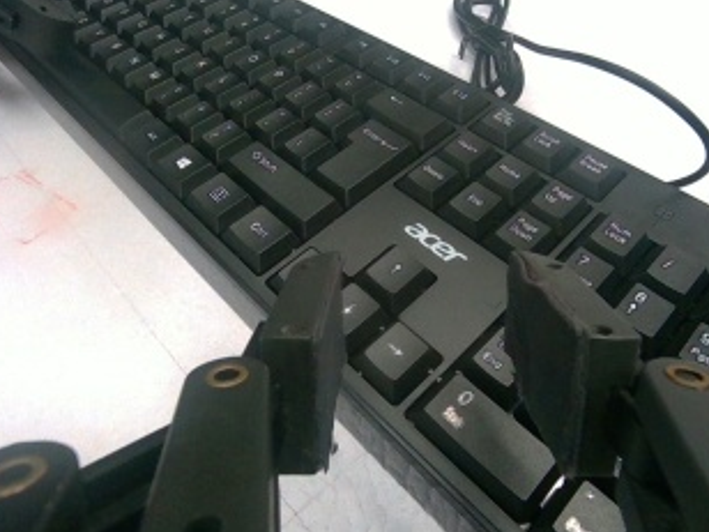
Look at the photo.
[request] Depth order question: does the arrow keys at [397, 355] come after the acer logo at [436, 242] going away from the camera?
Options: Yes | No
[reply] No
[request] I need the actual distance from pixel [47, 247] to the acer logo at [436, 242], not the on-screen one.
Options: 5.2 cm | 14.6 cm | 8.8 cm | 24.4 cm
[reply] 14.6 cm
[request] State how much farther from the camera pixel [463, 12] is than pixel [240, 185].
Options: 16.9 cm | 8.3 cm
[reply] 8.3 cm
[request] What margin of depth does pixel [298, 222] have over pixel [484, 351]?
Options: 3.5 cm | 1.8 cm | 6.8 cm
[reply] 3.5 cm
[request] Pixel [47, 247] or pixel [261, 431], which one's closer?
Options: pixel [47, 247] | pixel [261, 431]
[reply] pixel [261, 431]
[request] Camera-to-pixel [618, 346] range?
Options: 6.9 cm | 3.7 cm
[reply] 6.9 cm
[request] Q: distance between the arrow keys at [397, 355] and pixel [463, 12]?
Options: 21.7 cm | 30.7 cm | 15.3 cm | 43.5 cm
[reply] 21.7 cm
